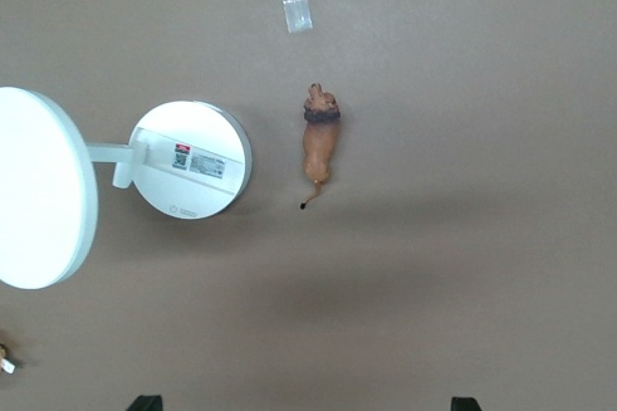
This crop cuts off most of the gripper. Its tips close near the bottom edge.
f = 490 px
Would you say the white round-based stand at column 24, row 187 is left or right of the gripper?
Left.
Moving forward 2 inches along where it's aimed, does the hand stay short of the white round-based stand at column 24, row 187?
Yes.
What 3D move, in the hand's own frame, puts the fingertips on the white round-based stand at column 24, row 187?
Left 6.7 inches; up 2.9 inches; forward 4.7 inches.
